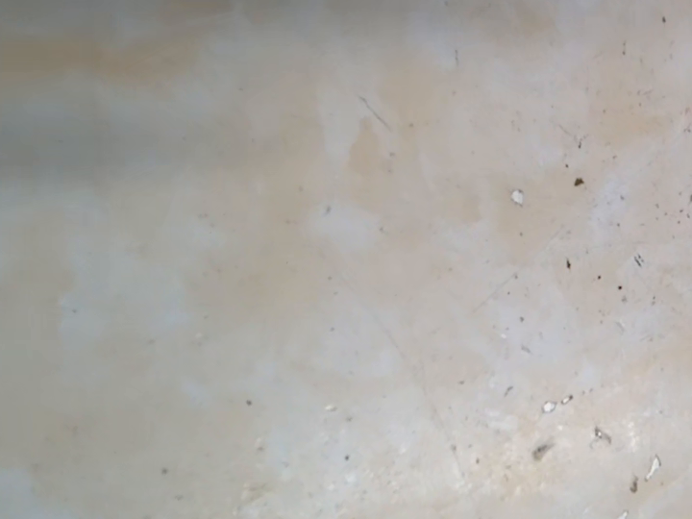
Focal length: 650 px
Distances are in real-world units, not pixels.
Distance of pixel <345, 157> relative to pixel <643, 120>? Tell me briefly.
Around 87 millimetres.
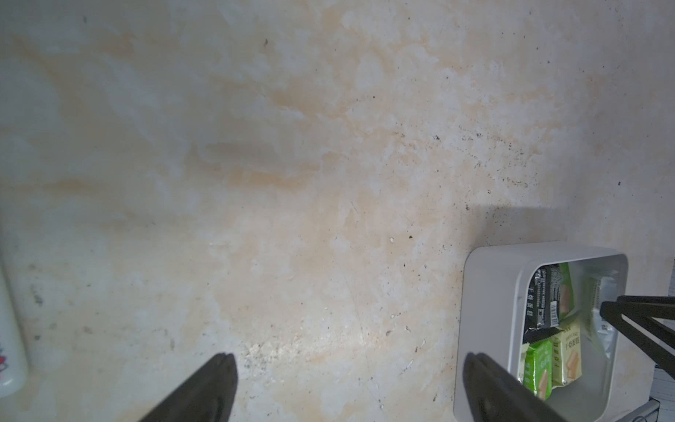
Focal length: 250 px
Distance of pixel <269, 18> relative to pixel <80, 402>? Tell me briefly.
Around 239 millimetres.
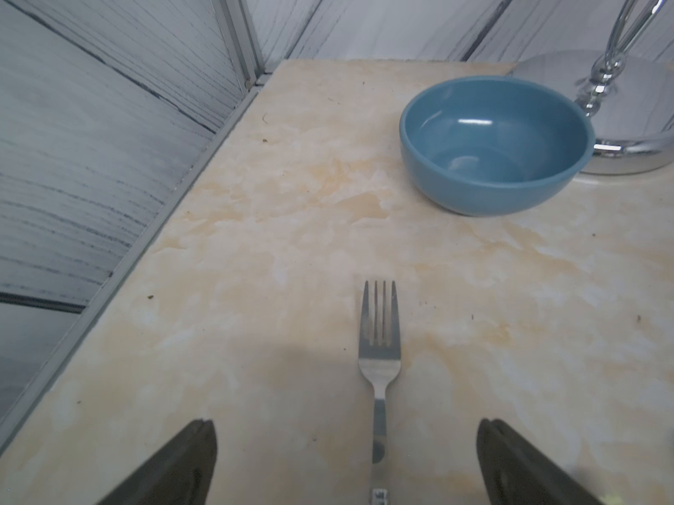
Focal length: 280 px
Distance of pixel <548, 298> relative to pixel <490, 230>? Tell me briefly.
Around 51 millimetres.
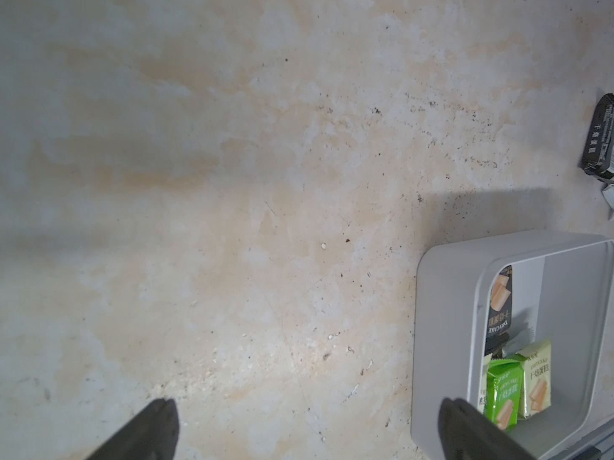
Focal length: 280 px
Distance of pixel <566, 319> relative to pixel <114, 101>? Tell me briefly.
Around 418 millimetres.
